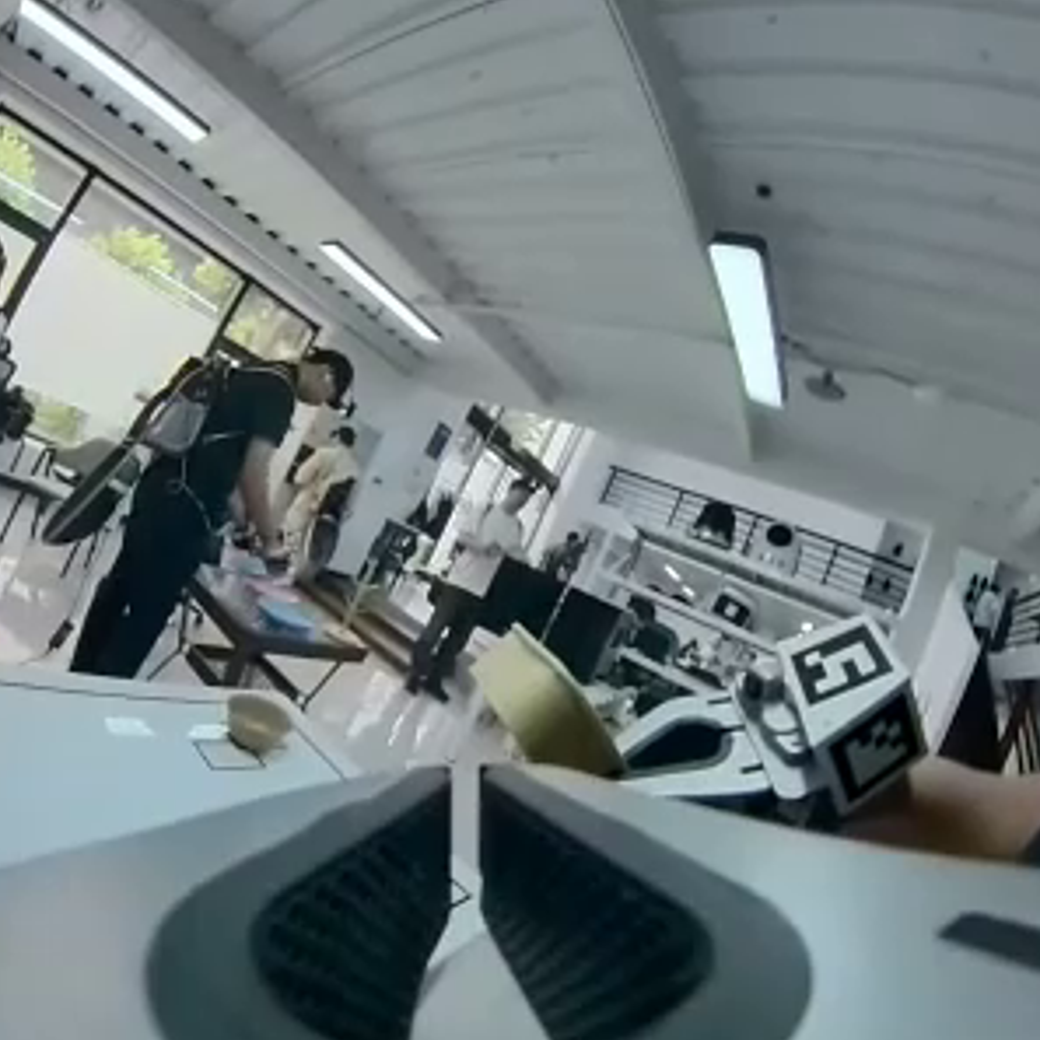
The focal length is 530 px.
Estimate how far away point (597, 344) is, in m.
3.548
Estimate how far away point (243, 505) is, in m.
1.744
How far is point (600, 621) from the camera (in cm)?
292.4
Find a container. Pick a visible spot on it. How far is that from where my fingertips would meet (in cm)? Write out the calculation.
Where the fingertips would meet: pixel (496, 760), depth ≈ 11.0 cm
Container: pixel (534, 705), depth ≈ 29.4 cm
Ahead = object depth - fingertip depth = 29.4 - 11.0 = 18.4 cm
Right of the fingertips ≈ 3.5 cm
Down from the fingertips ≈ 5.6 cm
Total distance = sqrt(ahead^2 + right^2 + down^2) = sqrt(18.4^2 + 3.5^2 + 5.6^2) = 19.5 cm
